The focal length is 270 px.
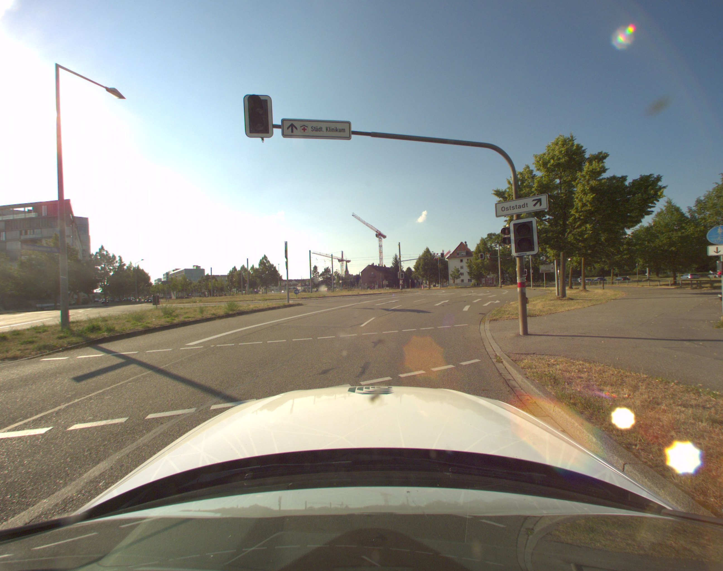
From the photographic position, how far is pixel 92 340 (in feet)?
26.0

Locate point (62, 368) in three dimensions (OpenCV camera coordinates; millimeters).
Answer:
(-6054, 1663, 5387)

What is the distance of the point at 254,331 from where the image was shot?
9.34 meters

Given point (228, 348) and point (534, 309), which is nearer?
point (228, 348)

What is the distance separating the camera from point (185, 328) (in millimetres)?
10633

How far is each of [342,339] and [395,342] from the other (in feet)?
5.14

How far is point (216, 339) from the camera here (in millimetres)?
7959

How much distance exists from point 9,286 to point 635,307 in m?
70.5

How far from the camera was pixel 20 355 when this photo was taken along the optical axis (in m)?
6.51

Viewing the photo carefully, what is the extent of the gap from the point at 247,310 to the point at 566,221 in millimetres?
20413

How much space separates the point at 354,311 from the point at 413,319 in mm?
5007

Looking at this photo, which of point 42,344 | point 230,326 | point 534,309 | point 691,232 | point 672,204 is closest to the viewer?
point 42,344

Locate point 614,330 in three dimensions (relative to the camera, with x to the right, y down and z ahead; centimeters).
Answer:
(660, 123, 719)

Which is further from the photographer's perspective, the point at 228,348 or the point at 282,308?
the point at 282,308

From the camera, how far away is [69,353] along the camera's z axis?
269 inches

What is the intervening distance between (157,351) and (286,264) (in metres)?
15.5

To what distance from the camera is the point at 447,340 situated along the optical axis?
24.0 feet

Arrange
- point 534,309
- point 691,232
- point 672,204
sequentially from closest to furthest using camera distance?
point 534,309
point 691,232
point 672,204

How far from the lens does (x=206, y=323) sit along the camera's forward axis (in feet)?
39.4

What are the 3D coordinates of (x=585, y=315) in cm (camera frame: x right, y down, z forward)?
(819, 117, 1011)

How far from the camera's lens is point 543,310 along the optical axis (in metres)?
12.1

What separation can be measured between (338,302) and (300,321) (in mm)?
12135
